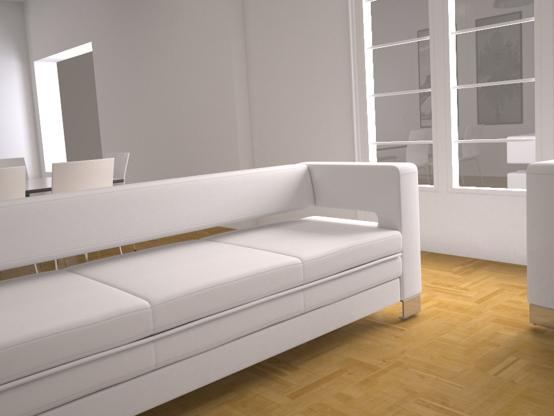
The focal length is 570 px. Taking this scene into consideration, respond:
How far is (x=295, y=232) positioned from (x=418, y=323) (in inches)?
32.3

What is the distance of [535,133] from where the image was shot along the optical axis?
12.7 feet

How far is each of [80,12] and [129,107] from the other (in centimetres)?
190

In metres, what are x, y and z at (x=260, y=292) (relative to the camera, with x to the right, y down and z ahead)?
(-0.07, 0.34, 2.32)

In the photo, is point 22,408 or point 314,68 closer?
point 22,408

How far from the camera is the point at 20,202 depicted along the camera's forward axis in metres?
2.31

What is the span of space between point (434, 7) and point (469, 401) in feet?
10.2

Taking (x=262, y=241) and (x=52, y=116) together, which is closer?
(x=262, y=241)

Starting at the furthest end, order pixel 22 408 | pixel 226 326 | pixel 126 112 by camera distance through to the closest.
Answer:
pixel 126 112 → pixel 226 326 → pixel 22 408

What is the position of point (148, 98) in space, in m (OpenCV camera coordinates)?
(-1.64, -1.39, 7.15)

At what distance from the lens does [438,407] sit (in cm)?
217

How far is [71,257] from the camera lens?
523 cm

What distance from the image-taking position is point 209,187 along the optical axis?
9.55 feet

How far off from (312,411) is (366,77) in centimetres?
332

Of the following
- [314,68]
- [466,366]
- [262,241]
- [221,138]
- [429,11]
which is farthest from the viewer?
[221,138]

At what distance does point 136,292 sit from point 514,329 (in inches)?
75.4

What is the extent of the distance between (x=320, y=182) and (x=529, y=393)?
1602mm

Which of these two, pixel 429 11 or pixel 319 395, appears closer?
pixel 319 395

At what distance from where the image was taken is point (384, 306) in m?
2.94

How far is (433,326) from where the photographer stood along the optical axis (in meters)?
2.99

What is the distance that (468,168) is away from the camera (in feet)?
14.1

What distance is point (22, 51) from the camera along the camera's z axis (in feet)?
32.4

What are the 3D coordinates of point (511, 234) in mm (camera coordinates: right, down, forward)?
(1689, 192, 4091)
